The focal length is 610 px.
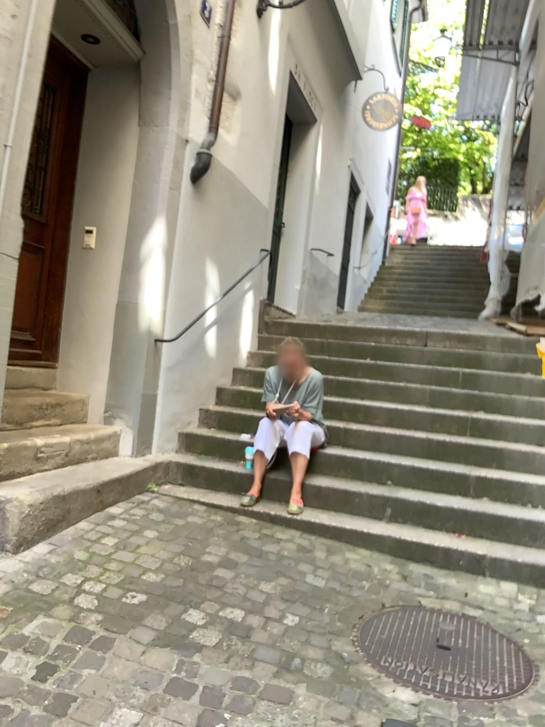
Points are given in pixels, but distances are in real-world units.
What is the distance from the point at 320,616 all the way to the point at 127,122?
11.1 feet

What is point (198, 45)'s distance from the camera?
4.35 m

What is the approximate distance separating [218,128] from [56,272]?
165 centimetres

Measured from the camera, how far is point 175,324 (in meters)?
4.63

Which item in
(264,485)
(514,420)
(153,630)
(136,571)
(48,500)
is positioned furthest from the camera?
(514,420)

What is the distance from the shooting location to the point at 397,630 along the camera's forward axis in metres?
2.57

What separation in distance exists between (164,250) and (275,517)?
191cm

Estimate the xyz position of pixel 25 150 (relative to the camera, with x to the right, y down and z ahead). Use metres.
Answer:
(-1.10, -0.94, 2.71)

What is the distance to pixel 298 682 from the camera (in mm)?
2116

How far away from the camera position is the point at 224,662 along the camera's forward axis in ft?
7.14

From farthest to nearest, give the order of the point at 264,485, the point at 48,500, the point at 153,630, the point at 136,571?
1. the point at 264,485
2. the point at 48,500
3. the point at 136,571
4. the point at 153,630

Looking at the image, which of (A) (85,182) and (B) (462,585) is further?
(A) (85,182)

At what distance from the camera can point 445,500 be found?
12.4ft

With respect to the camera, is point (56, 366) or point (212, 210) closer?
point (56, 366)

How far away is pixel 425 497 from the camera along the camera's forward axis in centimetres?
383

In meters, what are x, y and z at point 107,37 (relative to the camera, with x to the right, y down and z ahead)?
(-1.04, -2.05, 3.84)

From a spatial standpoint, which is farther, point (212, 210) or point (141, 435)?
point (212, 210)

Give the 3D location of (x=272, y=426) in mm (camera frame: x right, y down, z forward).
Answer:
(0, 409, 3976)

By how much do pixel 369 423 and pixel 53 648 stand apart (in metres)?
2.91

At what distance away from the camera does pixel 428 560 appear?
10.8 ft

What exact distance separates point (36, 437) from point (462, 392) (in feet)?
10.7

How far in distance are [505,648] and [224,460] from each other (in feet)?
7.72

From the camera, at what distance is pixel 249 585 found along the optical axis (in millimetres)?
2782
